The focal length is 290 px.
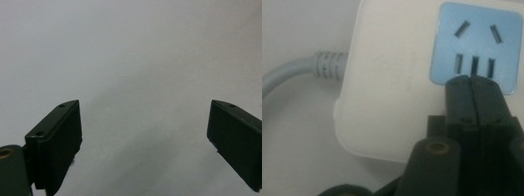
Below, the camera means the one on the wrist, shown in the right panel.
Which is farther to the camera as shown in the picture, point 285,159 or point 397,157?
point 285,159

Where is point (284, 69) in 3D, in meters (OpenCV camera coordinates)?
(-0.046, -0.013, 0.135)

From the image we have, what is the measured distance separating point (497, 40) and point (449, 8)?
0.077ft

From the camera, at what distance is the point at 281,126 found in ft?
0.493

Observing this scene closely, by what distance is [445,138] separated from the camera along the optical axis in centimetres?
7.5

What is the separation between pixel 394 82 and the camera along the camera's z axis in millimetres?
114

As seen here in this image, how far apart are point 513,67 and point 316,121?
95mm

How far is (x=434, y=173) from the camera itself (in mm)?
64

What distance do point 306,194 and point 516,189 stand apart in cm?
10.6

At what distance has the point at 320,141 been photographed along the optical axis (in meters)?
0.147

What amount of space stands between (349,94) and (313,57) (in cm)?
2.8

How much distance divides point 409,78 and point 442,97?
0.049 ft

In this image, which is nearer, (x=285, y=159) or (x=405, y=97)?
(x=405, y=97)

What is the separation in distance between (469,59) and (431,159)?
0.056 m

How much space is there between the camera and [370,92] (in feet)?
0.379

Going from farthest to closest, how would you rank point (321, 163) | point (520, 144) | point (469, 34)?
point (321, 163) → point (469, 34) → point (520, 144)

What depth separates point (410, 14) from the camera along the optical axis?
116 mm

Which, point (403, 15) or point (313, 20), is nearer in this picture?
point (403, 15)

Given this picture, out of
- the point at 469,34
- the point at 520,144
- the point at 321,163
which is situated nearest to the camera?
the point at 520,144

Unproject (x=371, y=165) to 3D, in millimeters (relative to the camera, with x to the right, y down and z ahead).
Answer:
(-9, 31, 142)

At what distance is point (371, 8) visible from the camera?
0.390 ft

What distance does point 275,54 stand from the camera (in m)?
0.155

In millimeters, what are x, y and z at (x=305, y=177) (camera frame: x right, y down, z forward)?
(-39, 37, 146)
